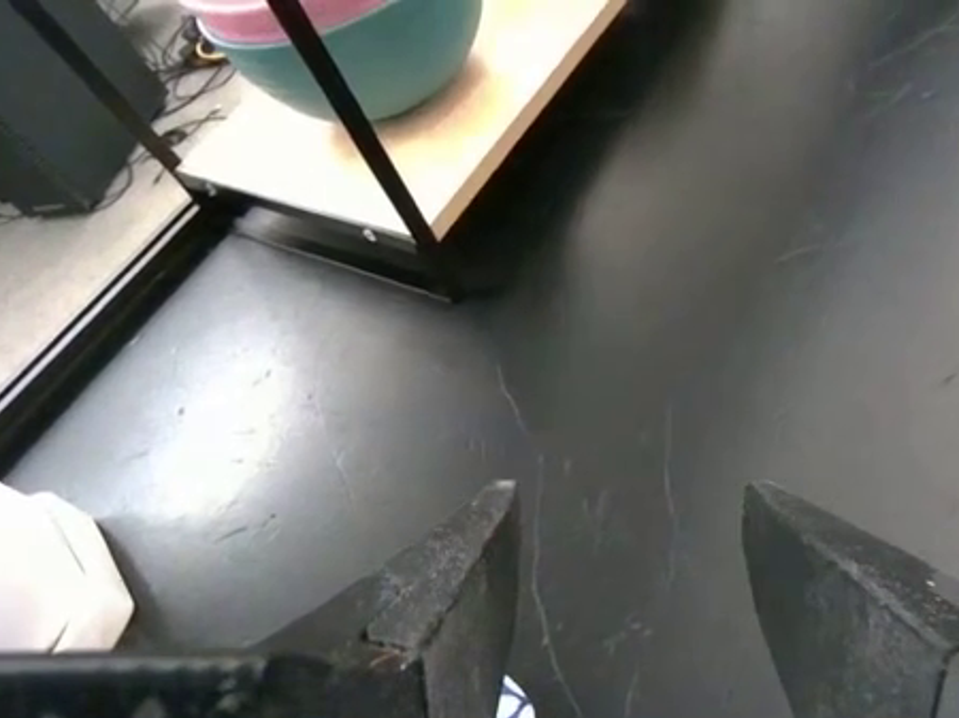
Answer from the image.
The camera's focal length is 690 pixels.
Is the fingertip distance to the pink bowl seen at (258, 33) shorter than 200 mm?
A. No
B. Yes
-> A
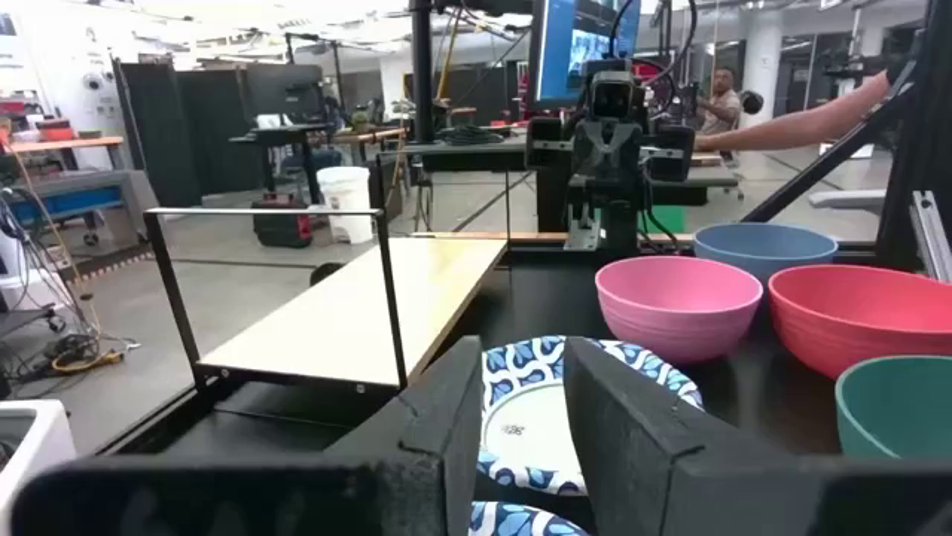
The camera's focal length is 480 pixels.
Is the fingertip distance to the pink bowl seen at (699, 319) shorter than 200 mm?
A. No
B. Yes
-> A
